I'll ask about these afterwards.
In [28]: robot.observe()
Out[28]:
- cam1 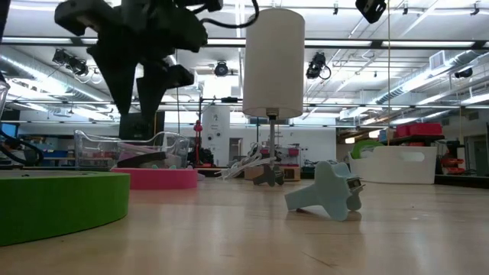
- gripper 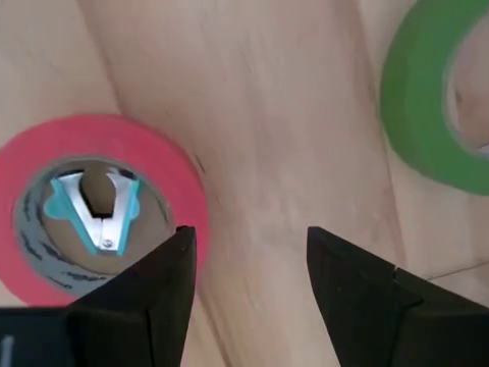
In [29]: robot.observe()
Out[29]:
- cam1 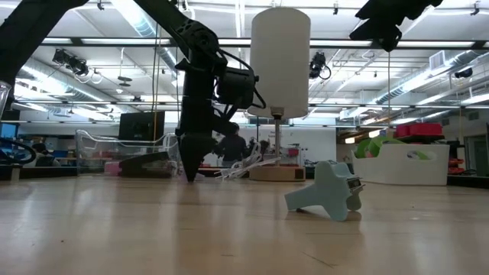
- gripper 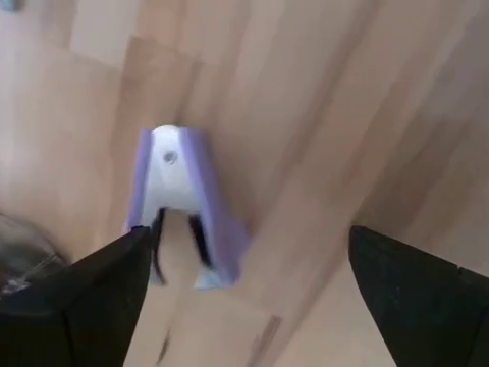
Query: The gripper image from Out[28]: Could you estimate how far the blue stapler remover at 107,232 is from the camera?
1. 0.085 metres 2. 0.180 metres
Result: 2
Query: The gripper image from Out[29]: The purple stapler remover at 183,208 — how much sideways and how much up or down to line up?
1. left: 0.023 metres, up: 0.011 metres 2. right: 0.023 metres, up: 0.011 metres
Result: 1
